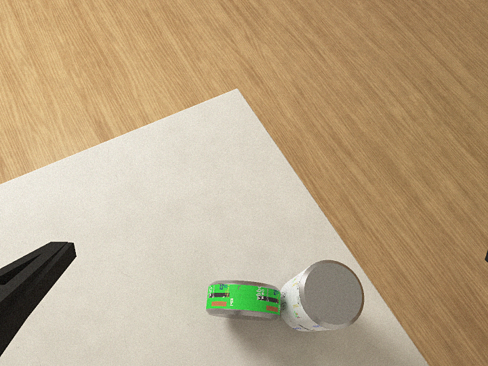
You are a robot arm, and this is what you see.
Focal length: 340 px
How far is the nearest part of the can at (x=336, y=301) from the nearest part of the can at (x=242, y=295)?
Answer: 0.5 cm.
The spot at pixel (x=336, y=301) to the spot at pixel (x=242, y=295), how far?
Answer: 9.6 cm.
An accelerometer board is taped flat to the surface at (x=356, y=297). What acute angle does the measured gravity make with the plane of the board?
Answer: 90 deg.
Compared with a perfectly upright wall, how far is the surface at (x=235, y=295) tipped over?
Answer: 73 deg.
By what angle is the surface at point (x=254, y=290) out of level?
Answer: 10 deg.
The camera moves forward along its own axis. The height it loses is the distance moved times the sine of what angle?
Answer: 65 deg.
